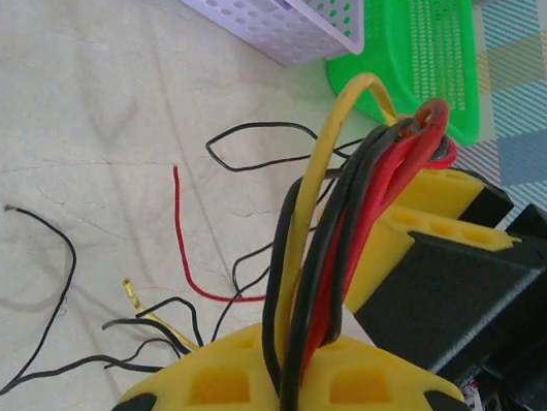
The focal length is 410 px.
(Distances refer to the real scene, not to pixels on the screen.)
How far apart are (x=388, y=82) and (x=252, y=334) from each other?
1.157 ft

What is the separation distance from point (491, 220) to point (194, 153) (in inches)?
8.42

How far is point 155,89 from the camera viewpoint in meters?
0.294

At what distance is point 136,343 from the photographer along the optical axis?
0.265 meters

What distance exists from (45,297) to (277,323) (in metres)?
0.212

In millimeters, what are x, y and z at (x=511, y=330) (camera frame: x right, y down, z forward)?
(74, 39, 124)

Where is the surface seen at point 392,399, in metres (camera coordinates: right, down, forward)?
(0.019, 0.030, 0.063)

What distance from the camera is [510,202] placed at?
0.174 metres

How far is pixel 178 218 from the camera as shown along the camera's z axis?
11.69 inches

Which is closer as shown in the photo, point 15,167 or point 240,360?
point 240,360

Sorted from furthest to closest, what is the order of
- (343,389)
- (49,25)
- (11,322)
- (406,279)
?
(49,25) → (11,322) → (406,279) → (343,389)

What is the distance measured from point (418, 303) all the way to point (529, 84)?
72.2 centimetres

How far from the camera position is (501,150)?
697 mm

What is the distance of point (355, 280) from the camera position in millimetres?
131

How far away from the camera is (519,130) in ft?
2.234

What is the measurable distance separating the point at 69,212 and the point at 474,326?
8.71 inches

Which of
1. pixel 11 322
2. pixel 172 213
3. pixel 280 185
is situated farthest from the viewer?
pixel 280 185

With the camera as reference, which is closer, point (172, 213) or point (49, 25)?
point (49, 25)

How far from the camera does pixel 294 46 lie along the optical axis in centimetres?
36.1

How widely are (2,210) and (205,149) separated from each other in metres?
0.146

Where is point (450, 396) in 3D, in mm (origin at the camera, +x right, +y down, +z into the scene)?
(27, 30, 62)

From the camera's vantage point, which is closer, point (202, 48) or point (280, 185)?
point (202, 48)

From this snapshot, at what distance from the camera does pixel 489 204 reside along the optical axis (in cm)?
17.6
